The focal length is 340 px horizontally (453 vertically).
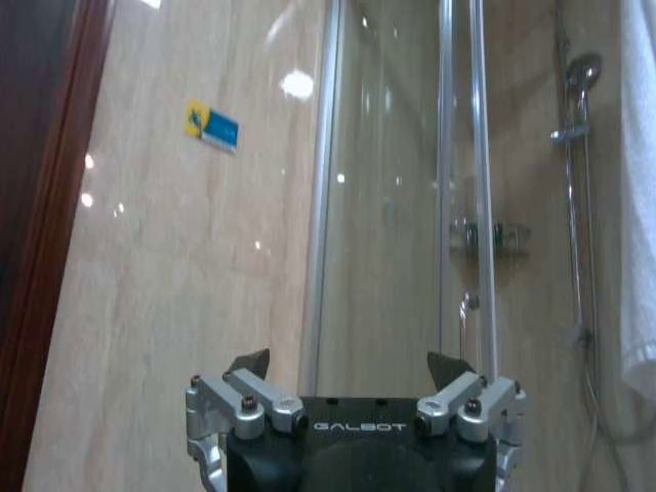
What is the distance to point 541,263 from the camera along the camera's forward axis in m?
1.180

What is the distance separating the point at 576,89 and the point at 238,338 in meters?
1.248

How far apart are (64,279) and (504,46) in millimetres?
1623

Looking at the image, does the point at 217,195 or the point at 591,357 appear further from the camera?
the point at 591,357

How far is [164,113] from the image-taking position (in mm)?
687

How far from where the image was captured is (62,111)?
57.6 centimetres

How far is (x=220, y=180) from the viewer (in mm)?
743

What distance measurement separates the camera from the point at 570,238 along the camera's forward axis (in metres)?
1.109

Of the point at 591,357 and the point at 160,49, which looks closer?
the point at 160,49

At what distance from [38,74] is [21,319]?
1.022 feet

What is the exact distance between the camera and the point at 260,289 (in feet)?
2.531

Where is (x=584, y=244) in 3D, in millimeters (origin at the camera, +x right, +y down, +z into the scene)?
(827, -12, 1075)

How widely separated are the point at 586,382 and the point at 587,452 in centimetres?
15.3

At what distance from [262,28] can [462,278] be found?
2.210ft

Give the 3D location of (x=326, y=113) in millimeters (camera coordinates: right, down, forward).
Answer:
(-11, -282, 921)

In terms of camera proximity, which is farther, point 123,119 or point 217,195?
point 217,195

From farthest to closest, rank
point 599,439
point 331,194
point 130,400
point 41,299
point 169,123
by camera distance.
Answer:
point 599,439, point 331,194, point 169,123, point 130,400, point 41,299

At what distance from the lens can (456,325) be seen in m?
0.542

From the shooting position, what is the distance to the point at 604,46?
1.116 meters

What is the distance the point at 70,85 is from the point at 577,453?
4.799 feet

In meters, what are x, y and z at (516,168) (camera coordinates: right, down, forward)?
(0.729, -0.238, 1.304)

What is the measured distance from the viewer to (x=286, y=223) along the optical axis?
832 millimetres

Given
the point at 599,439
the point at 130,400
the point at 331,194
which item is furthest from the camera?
the point at 599,439
